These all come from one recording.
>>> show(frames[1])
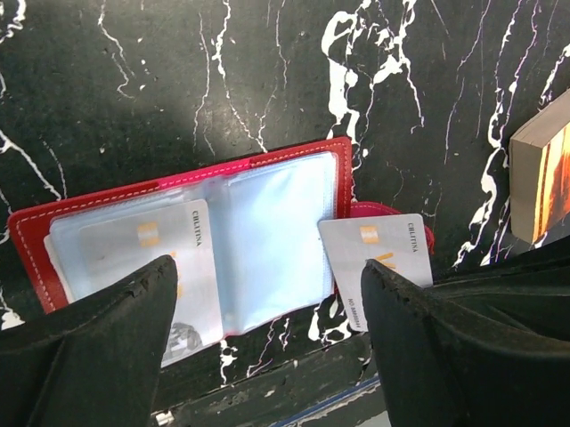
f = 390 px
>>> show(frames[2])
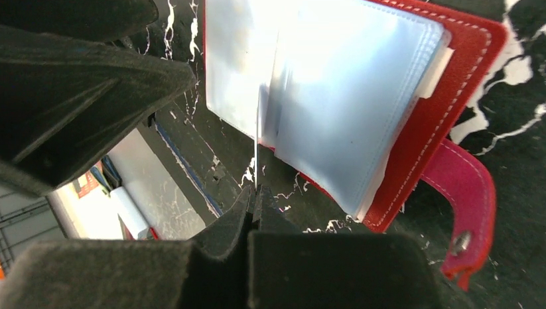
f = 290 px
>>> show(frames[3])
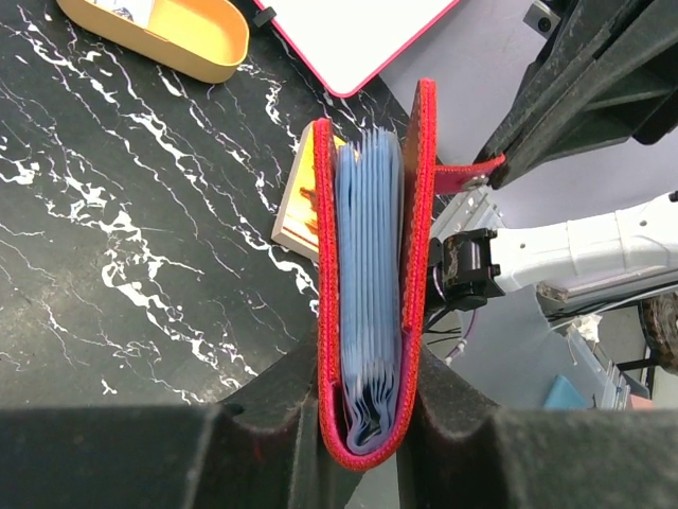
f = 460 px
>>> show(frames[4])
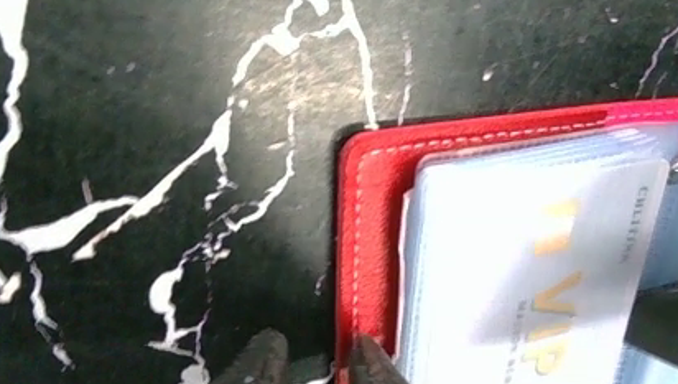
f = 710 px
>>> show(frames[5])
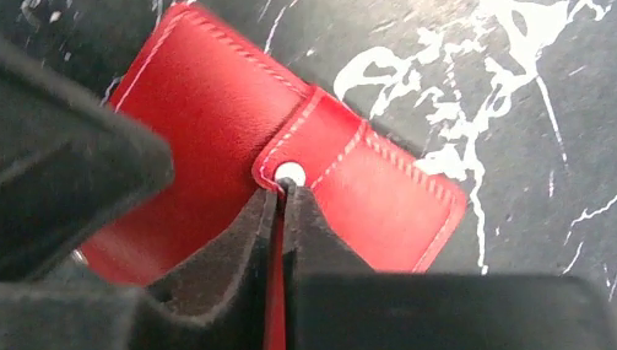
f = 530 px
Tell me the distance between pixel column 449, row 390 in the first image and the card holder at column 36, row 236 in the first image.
around 152 mm

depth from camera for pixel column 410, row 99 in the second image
around 107 mm

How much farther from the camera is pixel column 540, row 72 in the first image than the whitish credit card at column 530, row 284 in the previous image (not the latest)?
116 mm

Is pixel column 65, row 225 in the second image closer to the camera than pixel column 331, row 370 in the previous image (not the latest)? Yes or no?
no

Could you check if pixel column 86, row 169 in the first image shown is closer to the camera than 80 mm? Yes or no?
no

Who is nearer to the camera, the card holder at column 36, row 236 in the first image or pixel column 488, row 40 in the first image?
the card holder at column 36, row 236 in the first image

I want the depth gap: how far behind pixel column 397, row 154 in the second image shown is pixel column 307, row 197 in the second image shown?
around 67 mm

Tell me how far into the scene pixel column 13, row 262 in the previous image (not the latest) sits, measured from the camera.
around 120 mm

